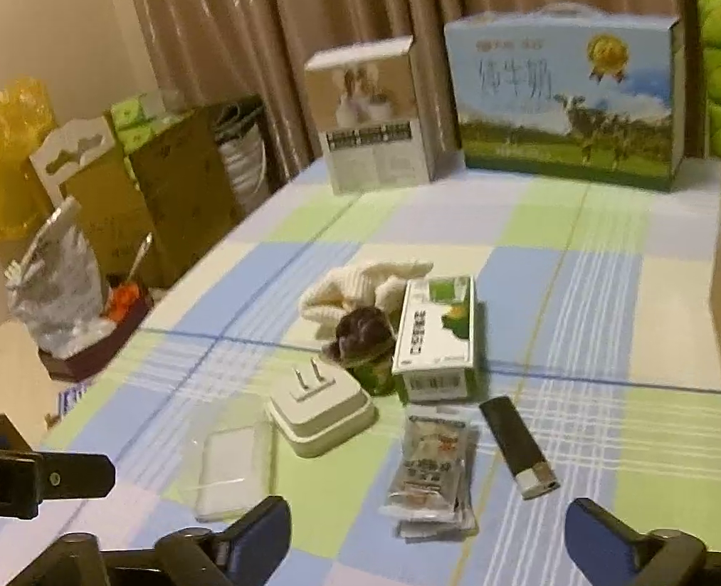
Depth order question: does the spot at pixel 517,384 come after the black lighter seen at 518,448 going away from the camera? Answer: yes
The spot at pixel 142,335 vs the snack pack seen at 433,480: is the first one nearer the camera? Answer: no
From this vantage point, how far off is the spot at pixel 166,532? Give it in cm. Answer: 31.6 cm
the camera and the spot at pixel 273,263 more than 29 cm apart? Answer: yes
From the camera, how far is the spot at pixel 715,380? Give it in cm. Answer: 30.7 cm
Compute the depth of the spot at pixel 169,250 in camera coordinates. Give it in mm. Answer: 1261 mm
